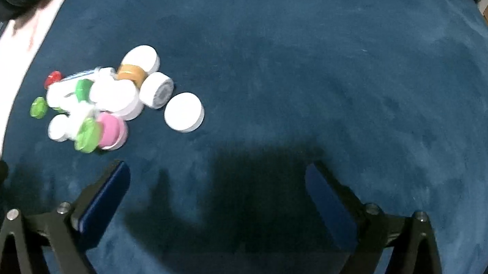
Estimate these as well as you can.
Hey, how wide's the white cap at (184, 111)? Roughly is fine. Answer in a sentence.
The width of the white cap at (184, 111) is 30 mm.

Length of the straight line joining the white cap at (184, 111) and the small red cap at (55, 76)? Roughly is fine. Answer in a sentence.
A string stretched from the white cap at (184, 111) to the small red cap at (55, 76) would measure 204 mm.

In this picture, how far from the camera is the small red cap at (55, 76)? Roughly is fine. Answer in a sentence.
From the lens, the small red cap at (55, 76) is about 216 mm away.

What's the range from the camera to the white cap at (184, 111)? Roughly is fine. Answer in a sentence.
The white cap at (184, 111) sits 150 mm from the camera.

